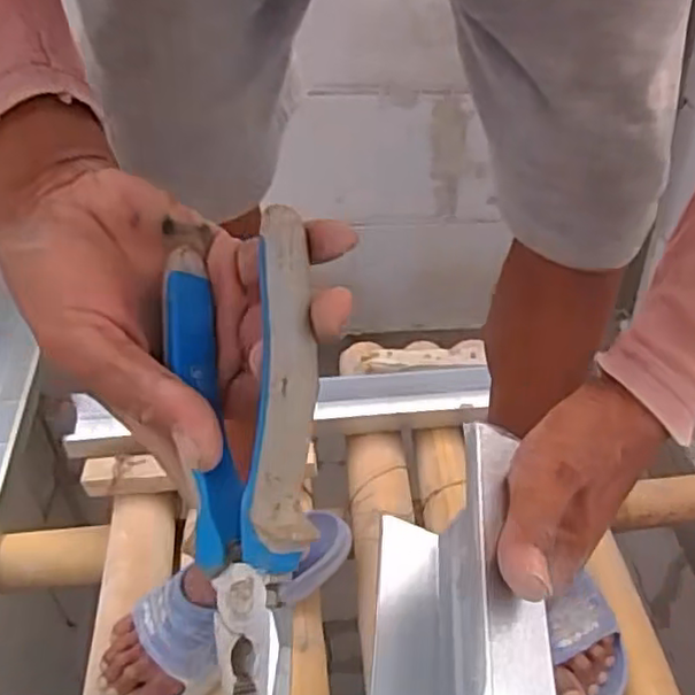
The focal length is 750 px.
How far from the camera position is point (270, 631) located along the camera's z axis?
0.26 metres

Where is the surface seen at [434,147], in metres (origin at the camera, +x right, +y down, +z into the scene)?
(0.147, -0.292, 1.212)

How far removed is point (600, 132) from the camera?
43.7 cm

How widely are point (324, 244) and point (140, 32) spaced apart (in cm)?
21.2

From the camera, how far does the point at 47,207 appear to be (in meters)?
0.32

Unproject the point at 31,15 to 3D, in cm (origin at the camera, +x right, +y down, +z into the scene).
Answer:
(-11.8, -12.3, 33.9)

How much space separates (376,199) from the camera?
1.23 metres

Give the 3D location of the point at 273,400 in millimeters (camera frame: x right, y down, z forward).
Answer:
(-24, 22, 271)

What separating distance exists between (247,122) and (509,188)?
0.17 metres

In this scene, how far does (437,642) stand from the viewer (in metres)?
0.33

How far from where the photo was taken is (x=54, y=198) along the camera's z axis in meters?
0.33

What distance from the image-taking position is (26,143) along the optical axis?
1.080ft

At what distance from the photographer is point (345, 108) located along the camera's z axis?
3.925ft

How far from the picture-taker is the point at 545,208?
1.545 feet
